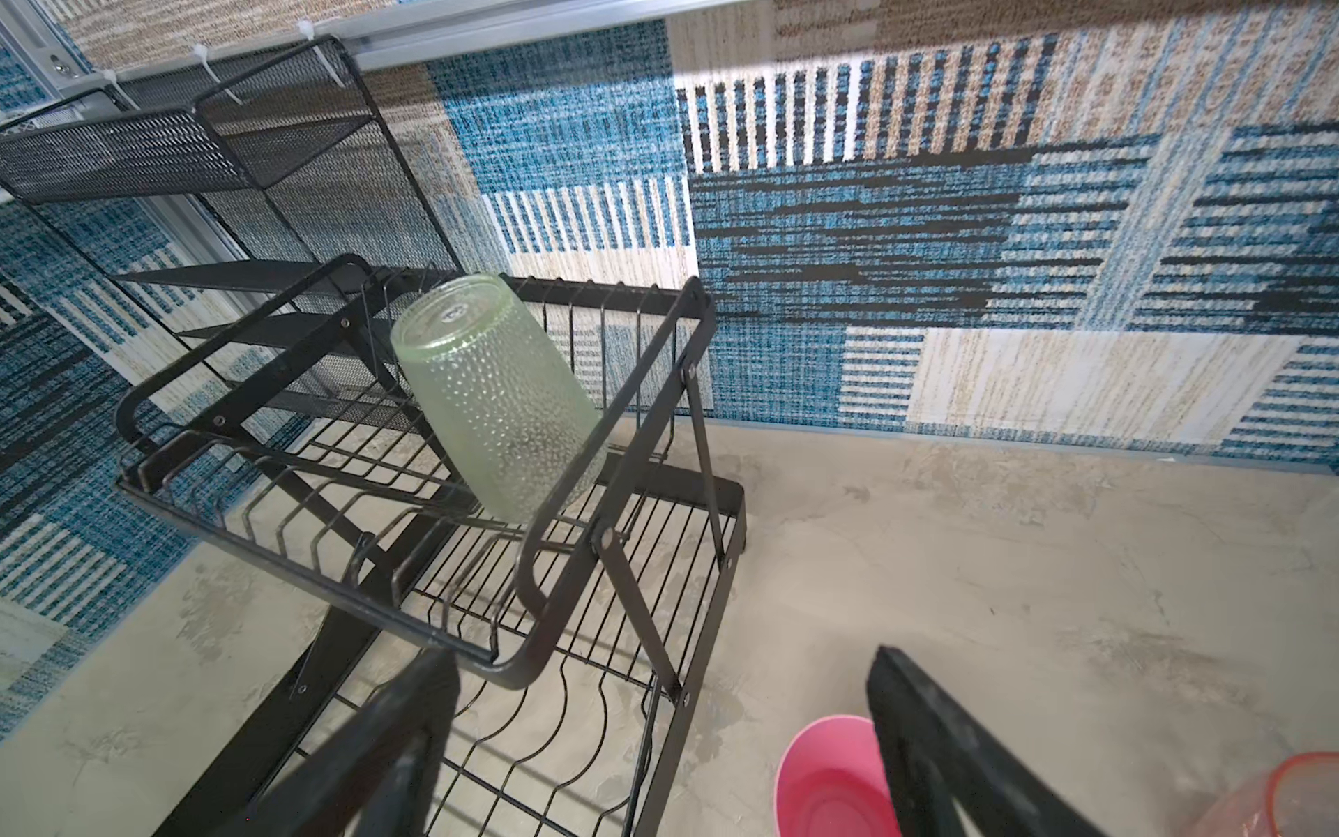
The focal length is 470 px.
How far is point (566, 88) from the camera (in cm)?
38.4
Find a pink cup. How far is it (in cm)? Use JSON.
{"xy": [833, 775], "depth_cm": 29.7}
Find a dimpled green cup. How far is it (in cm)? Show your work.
Location: (501, 406)
Endpoints: (437, 436), (561, 352)
Apparent span = √((561 − 437)² + (436 − 352)²) = 150 px
Actual span ≈ 6.5 cm
Depth = focal length × actual span / apparent span = 470 × 6.5 / 150 = 20.4 cm
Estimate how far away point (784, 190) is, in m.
0.393
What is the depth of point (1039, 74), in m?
0.301
